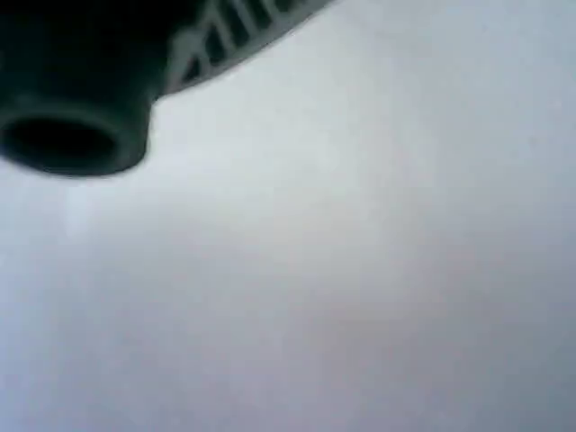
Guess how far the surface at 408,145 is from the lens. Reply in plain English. About 162 mm.
